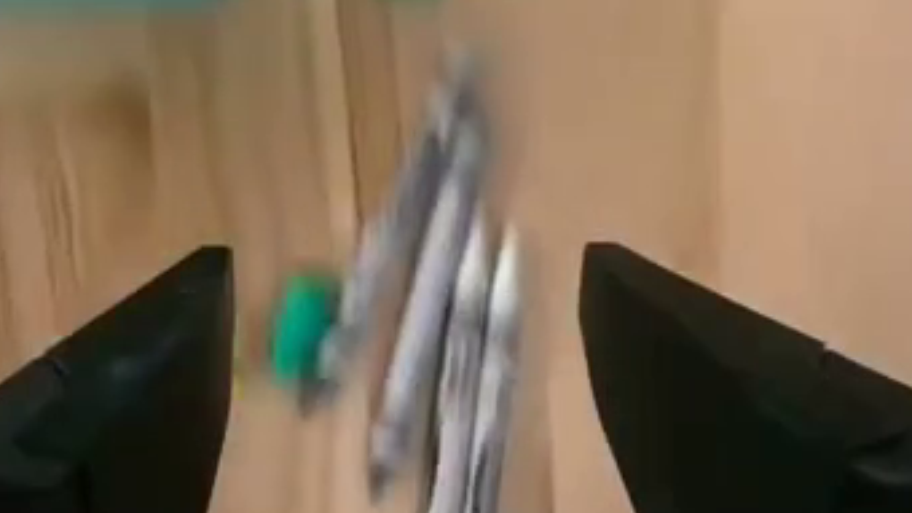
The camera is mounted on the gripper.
Give the lateral move that would center the gripper on the grey crayon at pixel [465, 337].
(A) left 2.0 cm (B) right 2.0 cm

(B)

I need the approach-axis distance from the fingertips to the grey-white crayon at pixel [411, 377].
(A) 3.9 cm (B) 7.6 cm (C) 2.0 cm

(B)

